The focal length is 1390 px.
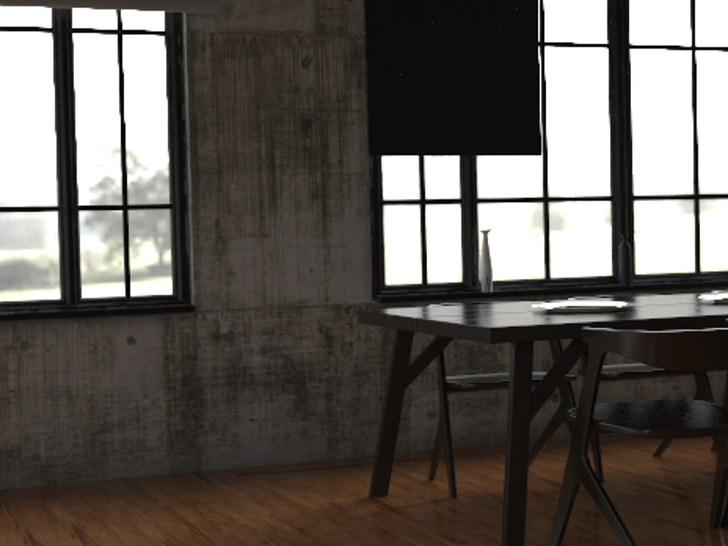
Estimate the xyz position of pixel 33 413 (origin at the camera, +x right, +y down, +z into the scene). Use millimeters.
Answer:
(-1891, 804, 8022)

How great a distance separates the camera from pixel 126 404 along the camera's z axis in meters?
8.21

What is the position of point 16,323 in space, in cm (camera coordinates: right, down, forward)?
(-198, 29, 798)

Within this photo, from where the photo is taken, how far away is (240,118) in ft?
27.6

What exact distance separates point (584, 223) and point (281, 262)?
2187 millimetres

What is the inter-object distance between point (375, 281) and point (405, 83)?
127 cm

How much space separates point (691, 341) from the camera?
18.4ft

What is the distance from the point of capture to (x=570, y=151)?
9.33 meters

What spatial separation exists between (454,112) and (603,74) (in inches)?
46.9

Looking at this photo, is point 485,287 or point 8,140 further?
point 485,287

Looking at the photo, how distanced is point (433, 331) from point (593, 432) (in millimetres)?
934

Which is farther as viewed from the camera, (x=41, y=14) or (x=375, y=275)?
(x=375, y=275)

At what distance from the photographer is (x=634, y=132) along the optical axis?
9.50m

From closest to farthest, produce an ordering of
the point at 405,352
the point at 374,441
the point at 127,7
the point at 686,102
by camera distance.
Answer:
the point at 405,352, the point at 127,7, the point at 374,441, the point at 686,102

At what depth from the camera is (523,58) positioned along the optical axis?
9.10 meters

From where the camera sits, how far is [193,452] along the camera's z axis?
8354mm

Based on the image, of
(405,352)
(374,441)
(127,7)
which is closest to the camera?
(405,352)

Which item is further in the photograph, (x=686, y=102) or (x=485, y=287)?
(x=686, y=102)

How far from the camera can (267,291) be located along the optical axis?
27.9ft

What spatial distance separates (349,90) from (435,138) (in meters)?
0.66

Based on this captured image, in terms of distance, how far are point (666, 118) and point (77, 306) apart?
13.8 feet

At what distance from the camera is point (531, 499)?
23.7 feet

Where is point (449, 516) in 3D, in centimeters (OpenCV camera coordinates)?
(42, 120, 686)
